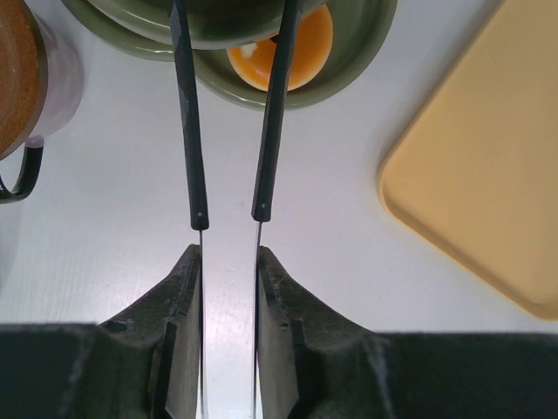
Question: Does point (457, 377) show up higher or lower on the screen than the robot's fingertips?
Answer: lower

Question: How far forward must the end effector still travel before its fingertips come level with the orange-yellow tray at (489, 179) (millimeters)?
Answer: 127 mm

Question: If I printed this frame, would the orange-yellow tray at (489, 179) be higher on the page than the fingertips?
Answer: yes

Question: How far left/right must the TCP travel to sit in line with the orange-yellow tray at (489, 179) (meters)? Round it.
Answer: 0.21 m right

